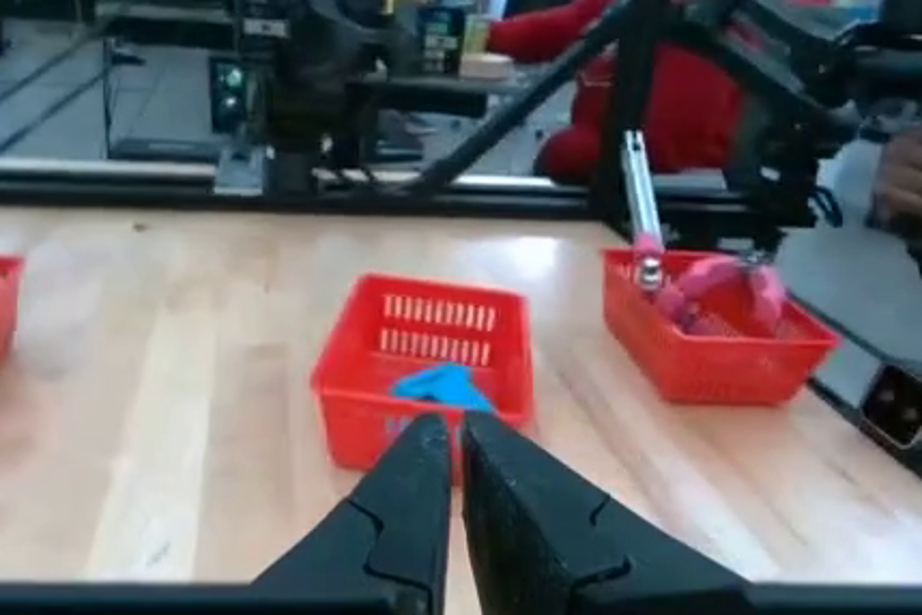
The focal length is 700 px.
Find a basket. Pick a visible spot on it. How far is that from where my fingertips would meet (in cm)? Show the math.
Where the fingertips would meet: pixel (448, 436), depth ~ 11.0 cm
Basket: pixel (738, 366), depth ~ 45.0 cm
Forward = object depth - fingertip depth = 45.0 - 11.0 = 34.0 cm
Right of the fingertips ~ 22.0 cm
Down from the fingertips ~ 1.5 cm
Straight-line distance = sqrt(forward**2 + right**2 + down**2) = sqrt(34.0**2 + 22.0**2 + 1.5**2) = 40.5 cm
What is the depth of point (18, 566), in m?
0.31
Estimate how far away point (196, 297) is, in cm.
55.7
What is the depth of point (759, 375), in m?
0.46
